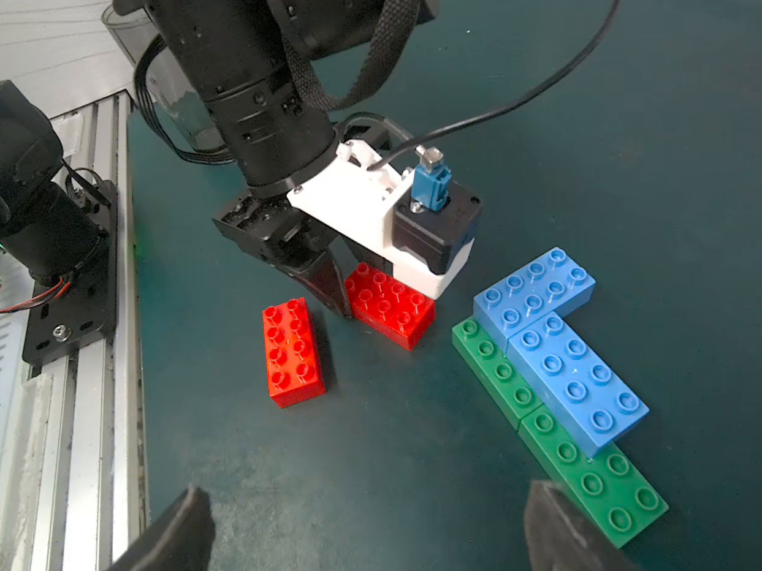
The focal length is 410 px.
Down or up in the picture: which way must the green building block at <616, 496> go to end up at the blue brick at <588, 397>? up
Is the blue brick at <588, 397> narrow enough to grasp if the fingers open to 0.054 m? Return a boolean. True
